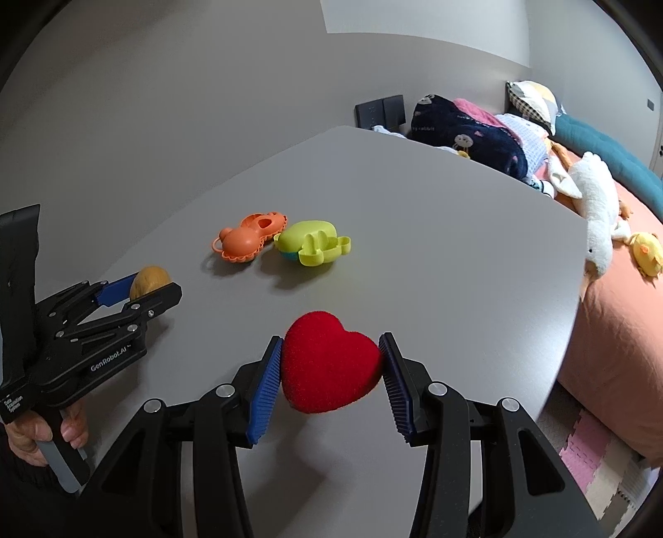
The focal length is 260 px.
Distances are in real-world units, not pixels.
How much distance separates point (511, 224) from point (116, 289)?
394mm

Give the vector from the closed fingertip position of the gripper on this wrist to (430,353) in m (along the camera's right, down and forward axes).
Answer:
(0.067, 0.015, 0.033)

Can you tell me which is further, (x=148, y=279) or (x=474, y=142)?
(x=474, y=142)

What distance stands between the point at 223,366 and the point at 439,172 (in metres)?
0.339

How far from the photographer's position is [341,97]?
429mm

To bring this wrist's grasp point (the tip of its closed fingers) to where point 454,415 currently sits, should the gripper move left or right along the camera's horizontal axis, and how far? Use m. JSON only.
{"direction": "right", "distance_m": 0.035}

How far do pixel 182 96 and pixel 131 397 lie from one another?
38.9 centimetres

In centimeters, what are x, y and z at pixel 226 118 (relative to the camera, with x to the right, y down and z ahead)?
(-16.9, -25.6, 32.1)

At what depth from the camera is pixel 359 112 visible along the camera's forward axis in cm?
47.7

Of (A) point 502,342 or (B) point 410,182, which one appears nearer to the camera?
(A) point 502,342

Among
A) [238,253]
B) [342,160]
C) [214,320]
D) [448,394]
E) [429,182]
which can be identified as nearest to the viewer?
[448,394]

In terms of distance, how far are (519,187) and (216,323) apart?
402 millimetres

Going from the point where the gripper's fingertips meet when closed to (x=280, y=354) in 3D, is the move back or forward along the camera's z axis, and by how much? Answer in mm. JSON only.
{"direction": "back", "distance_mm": 22}

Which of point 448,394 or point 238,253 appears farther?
point 238,253

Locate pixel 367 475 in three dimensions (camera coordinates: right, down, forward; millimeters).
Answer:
(21, 118, 118)

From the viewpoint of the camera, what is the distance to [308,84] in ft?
1.213

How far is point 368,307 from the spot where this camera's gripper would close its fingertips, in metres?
0.071

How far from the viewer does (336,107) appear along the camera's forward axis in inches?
17.29

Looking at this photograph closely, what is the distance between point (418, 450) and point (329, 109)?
0.547 metres

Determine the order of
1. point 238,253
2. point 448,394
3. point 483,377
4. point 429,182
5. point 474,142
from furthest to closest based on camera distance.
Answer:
point 474,142 > point 429,182 > point 238,253 > point 483,377 > point 448,394

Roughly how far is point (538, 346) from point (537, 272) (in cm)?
7.9

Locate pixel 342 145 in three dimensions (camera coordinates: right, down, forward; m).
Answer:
(0.018, -0.234, 0.402)

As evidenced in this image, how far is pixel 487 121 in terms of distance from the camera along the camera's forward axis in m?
0.461

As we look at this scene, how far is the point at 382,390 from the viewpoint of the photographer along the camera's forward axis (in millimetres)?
152

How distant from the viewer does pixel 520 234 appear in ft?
0.705

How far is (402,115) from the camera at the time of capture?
555 mm

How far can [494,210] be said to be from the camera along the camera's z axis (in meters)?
0.242
